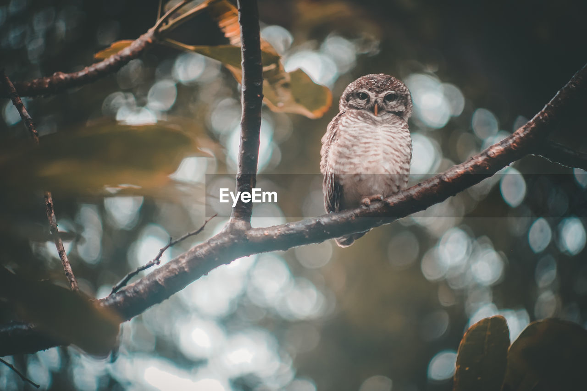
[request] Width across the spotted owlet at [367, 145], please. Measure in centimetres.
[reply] Around 10.1 cm
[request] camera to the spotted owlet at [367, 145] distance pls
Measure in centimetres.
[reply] Around 46.6 cm
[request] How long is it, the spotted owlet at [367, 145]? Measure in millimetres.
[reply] Around 200 mm
